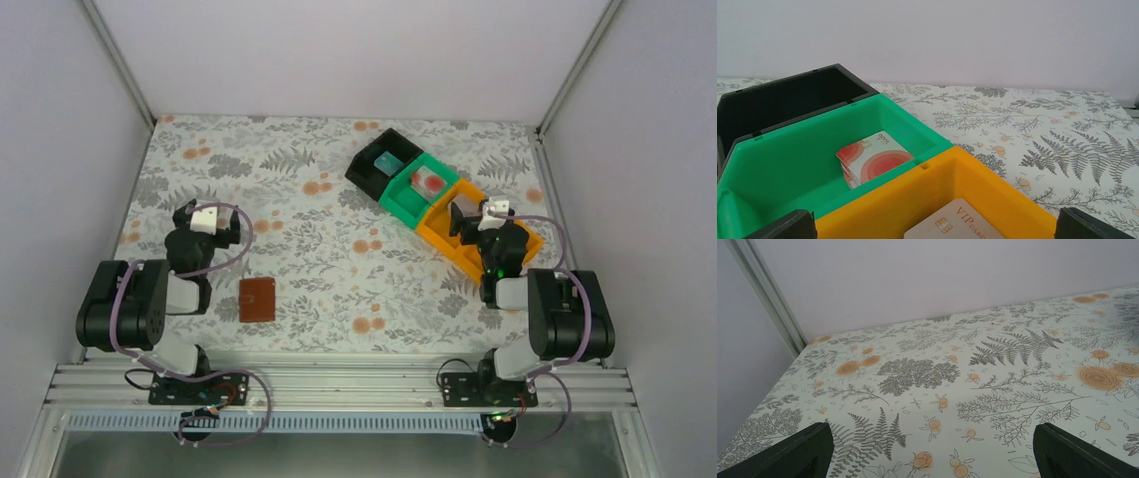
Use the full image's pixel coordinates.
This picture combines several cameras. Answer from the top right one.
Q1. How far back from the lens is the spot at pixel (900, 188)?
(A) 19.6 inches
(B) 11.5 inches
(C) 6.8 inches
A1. (C) 6.8 inches

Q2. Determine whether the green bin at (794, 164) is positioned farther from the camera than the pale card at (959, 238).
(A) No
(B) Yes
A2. (B) Yes

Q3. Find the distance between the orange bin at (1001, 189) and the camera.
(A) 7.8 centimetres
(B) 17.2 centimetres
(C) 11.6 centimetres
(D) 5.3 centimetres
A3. (B) 17.2 centimetres

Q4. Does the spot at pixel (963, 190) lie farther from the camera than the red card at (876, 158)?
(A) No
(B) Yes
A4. (A) No

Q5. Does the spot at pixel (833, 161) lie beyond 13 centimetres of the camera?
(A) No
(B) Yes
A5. (B) Yes

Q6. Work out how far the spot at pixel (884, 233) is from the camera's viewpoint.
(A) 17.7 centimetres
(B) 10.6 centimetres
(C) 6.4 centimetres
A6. (A) 17.7 centimetres

